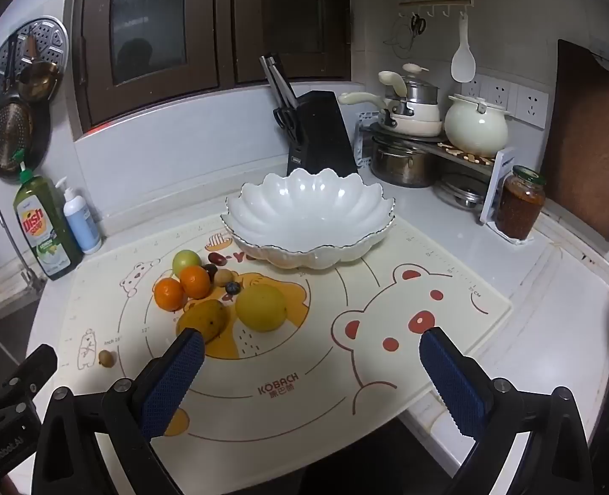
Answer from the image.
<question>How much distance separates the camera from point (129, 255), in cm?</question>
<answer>44.7cm</answer>
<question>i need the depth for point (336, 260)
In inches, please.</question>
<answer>13.8in</answer>
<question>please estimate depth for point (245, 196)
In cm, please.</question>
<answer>48.3cm</answer>
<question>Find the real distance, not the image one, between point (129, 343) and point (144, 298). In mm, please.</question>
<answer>86mm</answer>
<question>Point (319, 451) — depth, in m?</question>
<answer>0.188m</answer>
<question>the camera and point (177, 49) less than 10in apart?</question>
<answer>no</answer>
